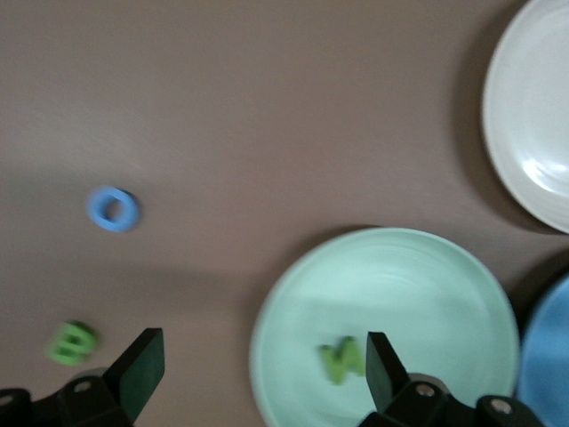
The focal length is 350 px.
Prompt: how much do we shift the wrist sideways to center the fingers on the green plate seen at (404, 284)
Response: 4 inches to the right.

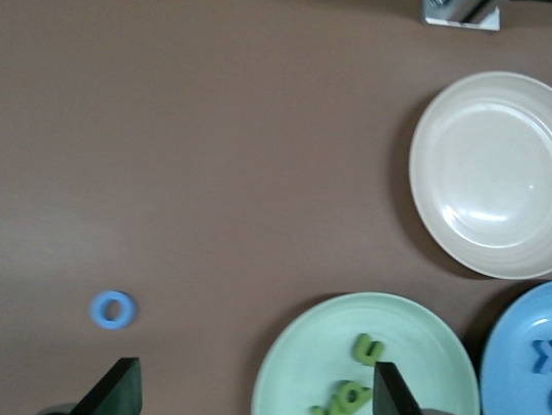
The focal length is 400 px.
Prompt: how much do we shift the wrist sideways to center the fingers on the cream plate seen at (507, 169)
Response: 9 inches to the right.

